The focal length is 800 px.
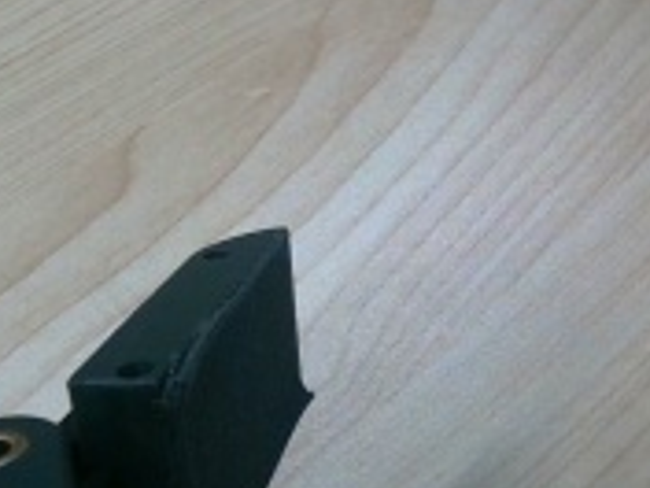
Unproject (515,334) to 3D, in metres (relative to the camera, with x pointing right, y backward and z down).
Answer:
(0.034, -0.139, 0.016)

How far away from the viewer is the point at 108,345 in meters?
0.081

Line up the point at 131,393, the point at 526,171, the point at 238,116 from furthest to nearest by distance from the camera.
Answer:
the point at 238,116
the point at 526,171
the point at 131,393

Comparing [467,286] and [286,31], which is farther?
[286,31]

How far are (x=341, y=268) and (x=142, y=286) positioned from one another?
37 mm

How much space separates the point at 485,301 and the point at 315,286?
0.104 ft

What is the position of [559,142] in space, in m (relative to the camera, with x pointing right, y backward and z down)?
(0.049, -0.163, -0.021)

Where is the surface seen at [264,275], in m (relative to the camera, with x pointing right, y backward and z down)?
(-0.007, -0.096, 0.004)

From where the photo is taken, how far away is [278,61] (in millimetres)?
191

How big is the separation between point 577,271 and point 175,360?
0.091 meters

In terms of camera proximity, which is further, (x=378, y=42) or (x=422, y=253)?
(x=378, y=42)

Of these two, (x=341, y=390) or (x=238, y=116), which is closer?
(x=341, y=390)

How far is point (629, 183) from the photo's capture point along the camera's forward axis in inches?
6.05

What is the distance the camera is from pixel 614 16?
0.182m

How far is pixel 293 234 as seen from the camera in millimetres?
161

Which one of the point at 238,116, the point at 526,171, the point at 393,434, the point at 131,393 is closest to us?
the point at 131,393

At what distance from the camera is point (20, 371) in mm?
153

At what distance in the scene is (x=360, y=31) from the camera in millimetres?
192

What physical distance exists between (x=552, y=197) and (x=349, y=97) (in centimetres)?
5.2

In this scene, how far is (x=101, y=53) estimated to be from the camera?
201 mm

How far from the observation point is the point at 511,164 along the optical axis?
0.531 feet

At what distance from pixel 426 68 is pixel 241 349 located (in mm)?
110
